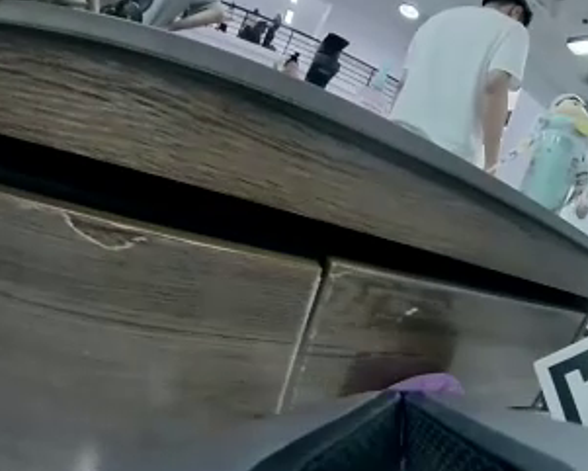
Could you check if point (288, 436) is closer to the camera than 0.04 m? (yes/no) no
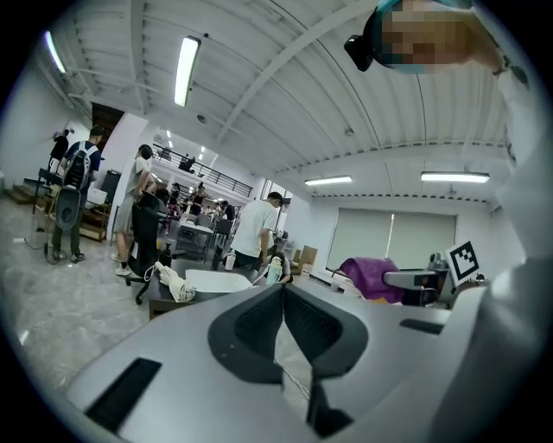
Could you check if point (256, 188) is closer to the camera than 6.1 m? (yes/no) yes
